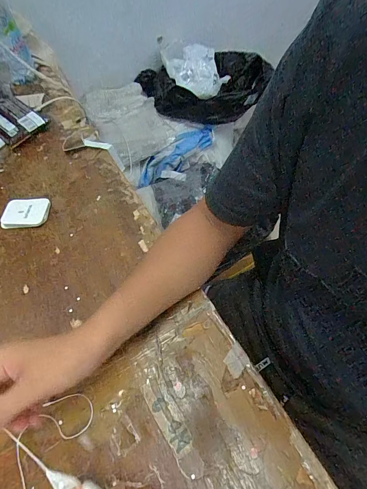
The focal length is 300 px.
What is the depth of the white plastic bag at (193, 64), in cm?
121.9
